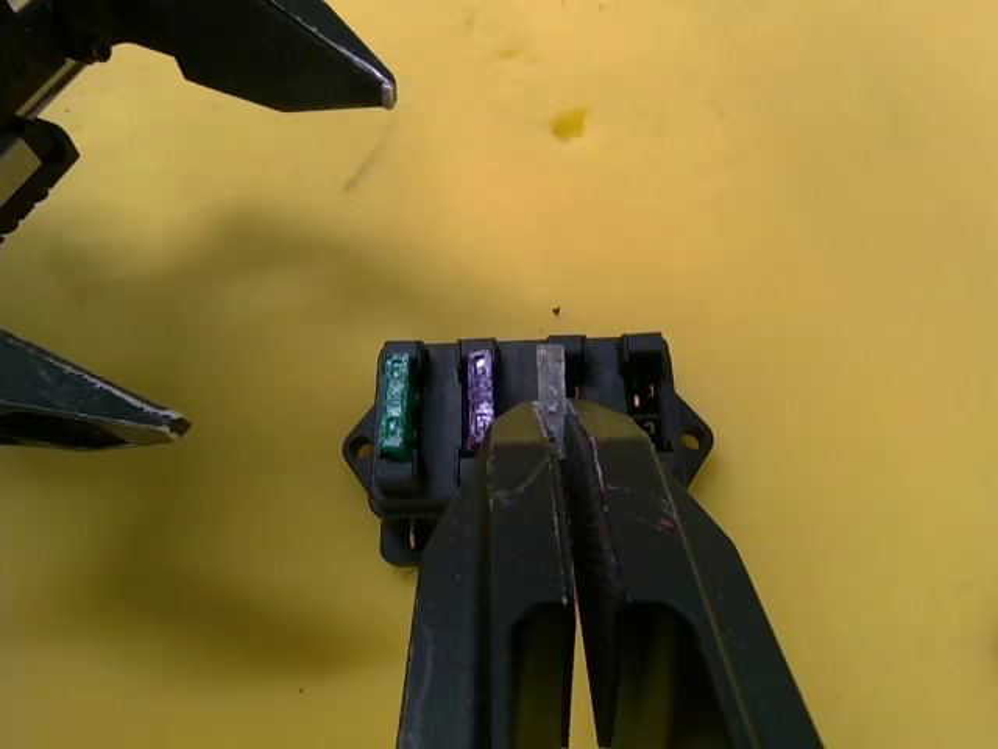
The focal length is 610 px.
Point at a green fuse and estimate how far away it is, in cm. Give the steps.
Location: (396, 370)
Edge pixels: (393, 457), (399, 354)
Size in pixels = √((399 − 393)² + (457 − 354)²) = 103 px
Actual size ≈ 2.1 cm
Distance = focal length × actual size / size in pixels = 610 × 2.1 / 103 = 12.4 cm
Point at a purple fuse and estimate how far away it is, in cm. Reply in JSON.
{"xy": [479, 359], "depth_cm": 13.0}
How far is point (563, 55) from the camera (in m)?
0.196
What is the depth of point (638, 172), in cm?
17.6
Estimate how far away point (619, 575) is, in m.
0.060
